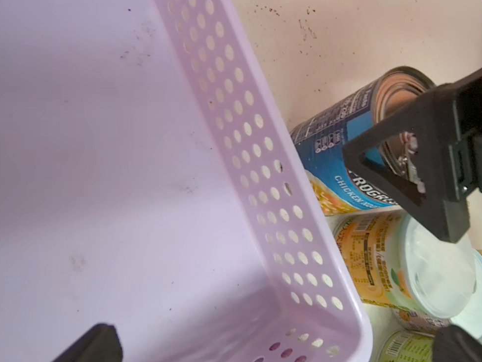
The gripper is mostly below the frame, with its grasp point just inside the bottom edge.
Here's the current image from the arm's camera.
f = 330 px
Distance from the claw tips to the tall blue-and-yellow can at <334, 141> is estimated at 15.0 cm.
